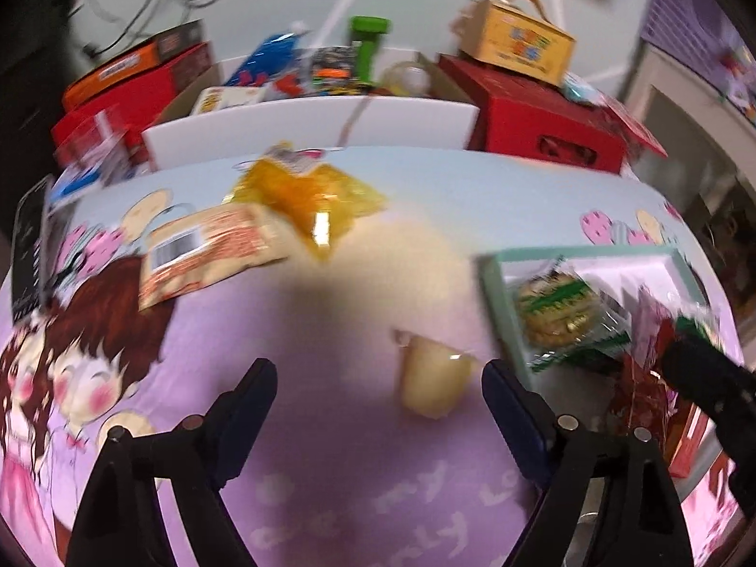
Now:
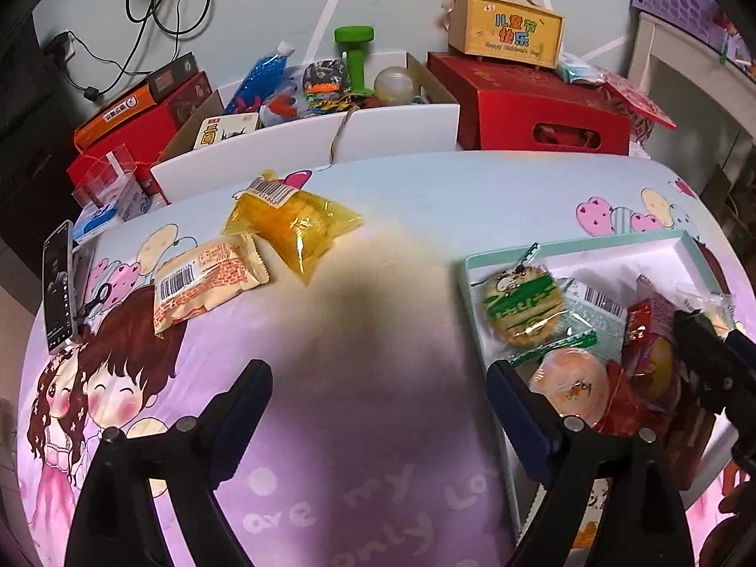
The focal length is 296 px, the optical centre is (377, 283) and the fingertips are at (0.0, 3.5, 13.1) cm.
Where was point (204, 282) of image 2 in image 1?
[206, 252]
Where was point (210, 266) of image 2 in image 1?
[216, 234]
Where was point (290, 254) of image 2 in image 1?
[308, 231]
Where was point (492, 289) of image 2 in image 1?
[527, 289]
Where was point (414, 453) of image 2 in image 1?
[447, 450]
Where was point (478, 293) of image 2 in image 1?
[513, 291]
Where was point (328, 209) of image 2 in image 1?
[354, 186]
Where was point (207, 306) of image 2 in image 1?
[205, 281]
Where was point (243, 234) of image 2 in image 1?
[255, 204]
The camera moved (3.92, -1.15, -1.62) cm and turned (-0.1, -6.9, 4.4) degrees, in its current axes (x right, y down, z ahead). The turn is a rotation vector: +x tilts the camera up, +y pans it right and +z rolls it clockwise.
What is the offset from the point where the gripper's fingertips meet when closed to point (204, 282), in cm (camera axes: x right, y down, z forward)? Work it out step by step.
Match in image 1: (206, 252)
Lens distortion: too large to triangulate
Estimated depth ~ 18.4 cm
Right of the camera ~ -12.3 cm
Down from the camera ~ -0.1 cm
From the fingertips = (right, down, depth) - fingertips = (-12.3, -0.1, 18.4) - (0.0, 3.5, 13.1) = (-12.3, -3.6, 5.3) cm
If I closed now, would that point be between the fingertips? no
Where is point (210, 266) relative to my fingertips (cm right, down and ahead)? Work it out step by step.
Match in image 1: (216, 234)
Lens distortion: too large to triangulate
Estimated depth ~ 18.6 cm
Right of the camera ~ -11.9 cm
Down from the camera ~ -1.2 cm
From the fingertips = (right, down, depth) - fingertips = (-11.9, -1.2, 18.6) - (0.0, 3.5, 13.1) = (-11.9, -4.7, 5.5) cm
If I closed now, would that point be between the fingertips? no
